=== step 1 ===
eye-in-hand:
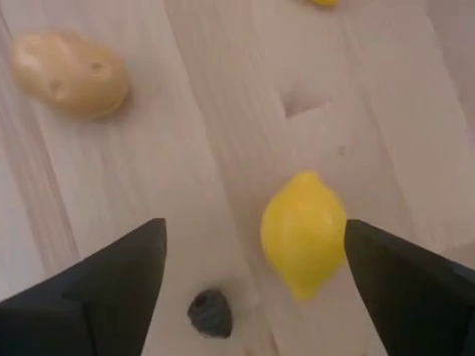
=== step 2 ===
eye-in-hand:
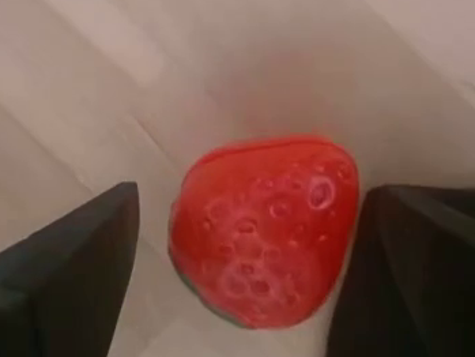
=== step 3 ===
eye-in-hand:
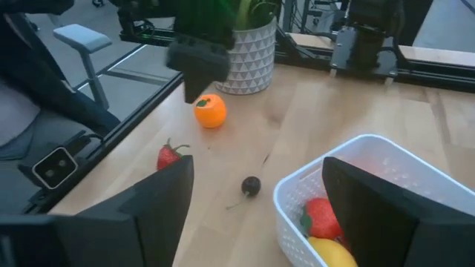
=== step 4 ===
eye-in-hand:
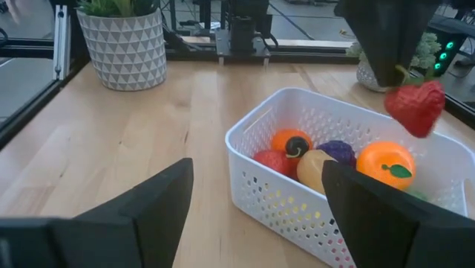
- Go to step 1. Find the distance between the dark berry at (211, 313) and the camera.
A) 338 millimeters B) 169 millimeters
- B
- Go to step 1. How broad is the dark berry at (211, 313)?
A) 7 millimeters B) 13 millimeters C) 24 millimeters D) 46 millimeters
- C
